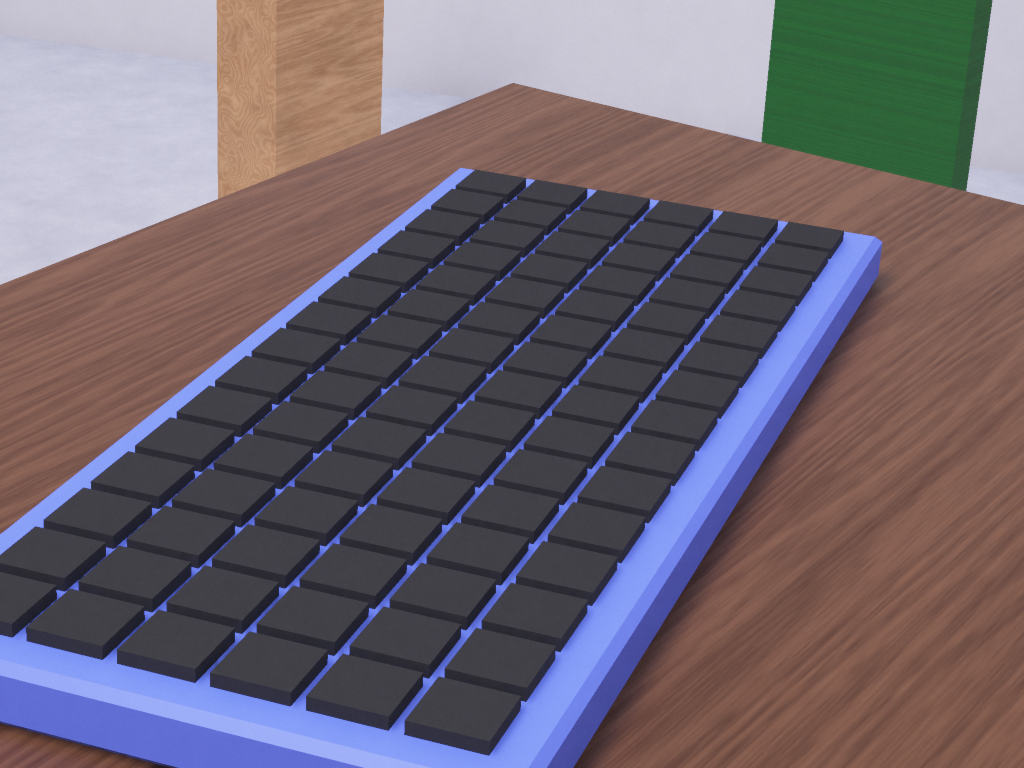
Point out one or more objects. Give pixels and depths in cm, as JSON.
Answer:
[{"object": "keyboard", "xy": [427, 489], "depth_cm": 47.8}]

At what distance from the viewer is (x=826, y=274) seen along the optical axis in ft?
2.008

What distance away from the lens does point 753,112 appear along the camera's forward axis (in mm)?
3747

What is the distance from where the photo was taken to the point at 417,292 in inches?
22.77

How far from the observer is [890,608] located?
0.476m

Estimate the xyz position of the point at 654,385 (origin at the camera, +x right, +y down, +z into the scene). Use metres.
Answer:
(0.034, 0.000, 0.538)

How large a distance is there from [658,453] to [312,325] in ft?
0.339

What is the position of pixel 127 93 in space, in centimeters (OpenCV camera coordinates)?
(-64.8, -49.0, 381.6)

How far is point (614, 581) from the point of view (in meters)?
0.452

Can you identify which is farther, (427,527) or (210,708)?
(427,527)

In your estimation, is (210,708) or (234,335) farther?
(234,335)

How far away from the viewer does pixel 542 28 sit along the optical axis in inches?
149.52

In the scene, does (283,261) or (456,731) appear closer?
(456,731)

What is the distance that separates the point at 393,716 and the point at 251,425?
0.407 feet

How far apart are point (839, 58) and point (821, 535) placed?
1.378 meters

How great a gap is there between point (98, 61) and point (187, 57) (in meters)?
0.156

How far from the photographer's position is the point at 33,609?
16.82 inches

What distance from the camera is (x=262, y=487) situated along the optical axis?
0.476 meters
